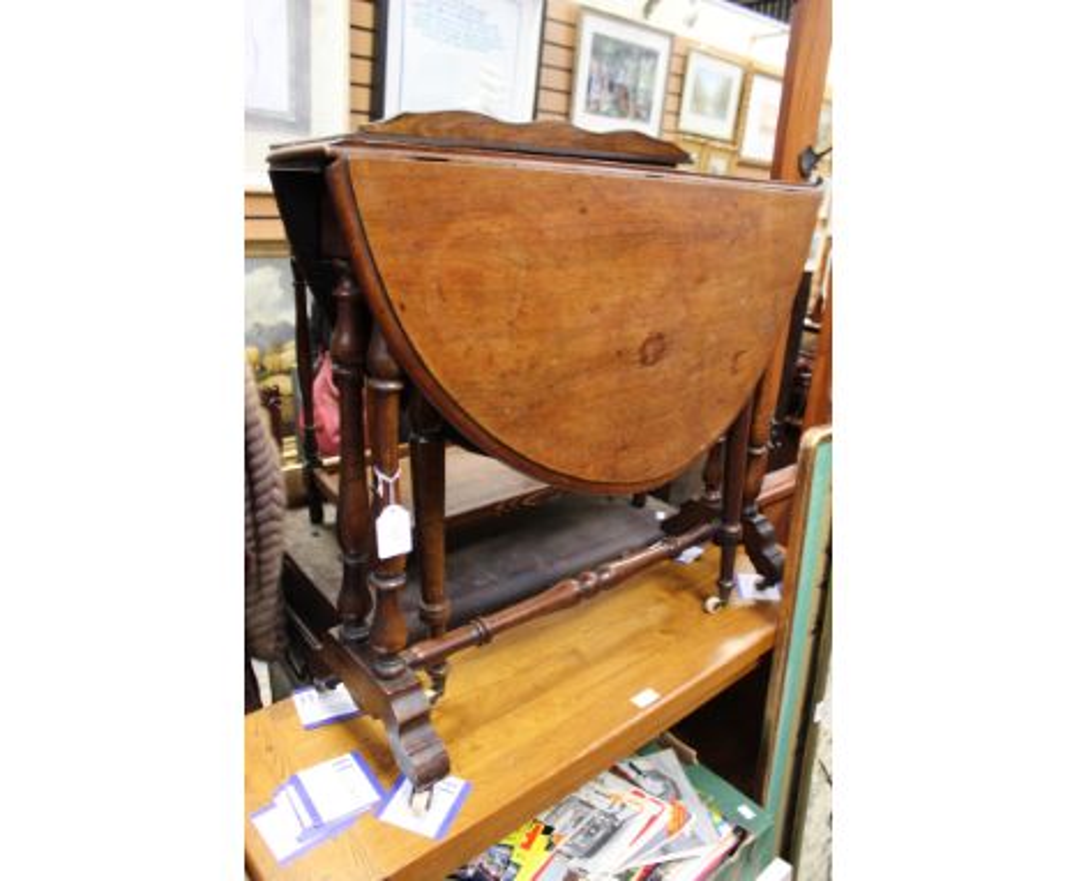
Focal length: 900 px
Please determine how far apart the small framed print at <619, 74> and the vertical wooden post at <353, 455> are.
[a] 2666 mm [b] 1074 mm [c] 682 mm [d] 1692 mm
[d] 1692 mm
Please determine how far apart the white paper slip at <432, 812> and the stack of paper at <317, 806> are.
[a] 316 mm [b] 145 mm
[b] 145 mm
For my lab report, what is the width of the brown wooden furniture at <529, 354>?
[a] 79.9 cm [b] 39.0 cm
[a] 79.9 cm
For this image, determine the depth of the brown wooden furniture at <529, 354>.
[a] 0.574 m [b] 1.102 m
[b] 1.102 m
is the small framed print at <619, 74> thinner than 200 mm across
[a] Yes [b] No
[b] No
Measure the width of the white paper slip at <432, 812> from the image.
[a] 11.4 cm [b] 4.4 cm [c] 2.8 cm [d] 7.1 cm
[a] 11.4 cm
